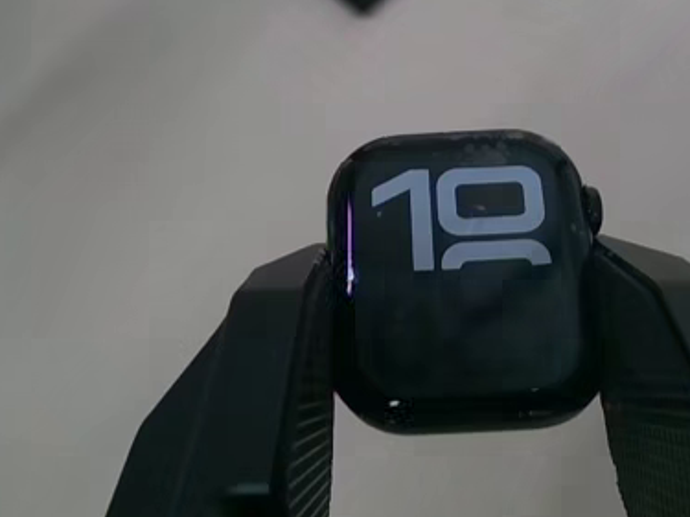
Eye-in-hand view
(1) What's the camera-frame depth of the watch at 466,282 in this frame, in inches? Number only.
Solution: 4
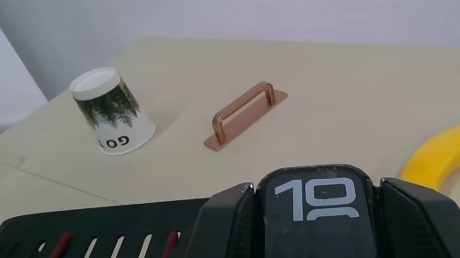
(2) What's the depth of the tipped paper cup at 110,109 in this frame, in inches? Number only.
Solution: 17
